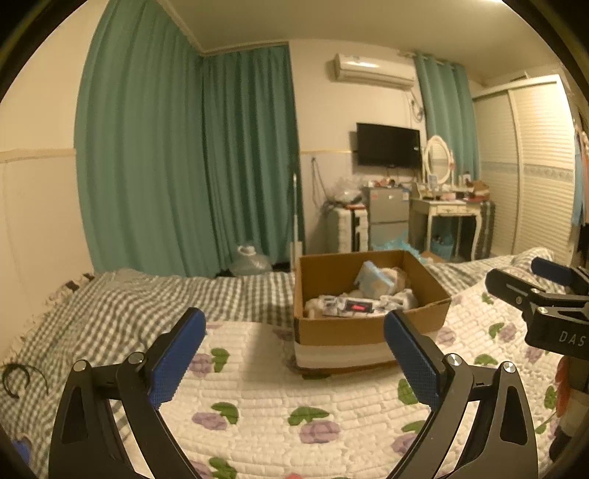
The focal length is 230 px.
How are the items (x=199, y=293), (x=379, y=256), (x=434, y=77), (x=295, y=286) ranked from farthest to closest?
(x=434, y=77), (x=199, y=293), (x=379, y=256), (x=295, y=286)

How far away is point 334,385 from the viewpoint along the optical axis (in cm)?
26.8

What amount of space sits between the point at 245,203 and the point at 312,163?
0.747m

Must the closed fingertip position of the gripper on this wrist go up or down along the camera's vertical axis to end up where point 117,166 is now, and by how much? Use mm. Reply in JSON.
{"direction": "up", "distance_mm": 424}

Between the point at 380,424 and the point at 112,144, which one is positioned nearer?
the point at 380,424

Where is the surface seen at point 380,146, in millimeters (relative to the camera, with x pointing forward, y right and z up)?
(1906, 833, 968)

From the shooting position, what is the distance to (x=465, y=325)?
321mm

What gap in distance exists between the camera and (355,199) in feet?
5.844

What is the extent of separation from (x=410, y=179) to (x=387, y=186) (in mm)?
494

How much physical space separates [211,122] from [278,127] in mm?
654

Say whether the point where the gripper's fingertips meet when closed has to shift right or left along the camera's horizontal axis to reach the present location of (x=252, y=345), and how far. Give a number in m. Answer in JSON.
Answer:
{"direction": "left", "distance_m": 0.064}

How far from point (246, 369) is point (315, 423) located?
128 mm

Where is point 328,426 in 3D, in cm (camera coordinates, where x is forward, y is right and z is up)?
(21.2, 4.3, -21.7)

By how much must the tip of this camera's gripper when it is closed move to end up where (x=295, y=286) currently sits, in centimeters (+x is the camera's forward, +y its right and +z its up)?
(18.8, 0.4, -1.8)

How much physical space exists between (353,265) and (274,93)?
83.07 inches

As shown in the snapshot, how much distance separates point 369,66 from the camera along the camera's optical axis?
157.5cm

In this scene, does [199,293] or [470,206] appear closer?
[199,293]

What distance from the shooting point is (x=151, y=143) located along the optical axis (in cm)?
105.8

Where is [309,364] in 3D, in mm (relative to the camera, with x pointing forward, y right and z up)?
(272, 21, -152)

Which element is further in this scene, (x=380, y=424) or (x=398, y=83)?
(x=398, y=83)

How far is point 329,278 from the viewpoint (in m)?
0.422

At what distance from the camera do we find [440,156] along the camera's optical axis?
191.1 cm

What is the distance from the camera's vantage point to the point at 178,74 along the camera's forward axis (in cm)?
124.2

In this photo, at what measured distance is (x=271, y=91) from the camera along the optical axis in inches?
72.06

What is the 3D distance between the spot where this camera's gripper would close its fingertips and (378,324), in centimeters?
15.9

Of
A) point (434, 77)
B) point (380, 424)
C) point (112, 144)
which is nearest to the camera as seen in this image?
point (380, 424)

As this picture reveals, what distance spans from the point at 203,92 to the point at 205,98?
0.078 m
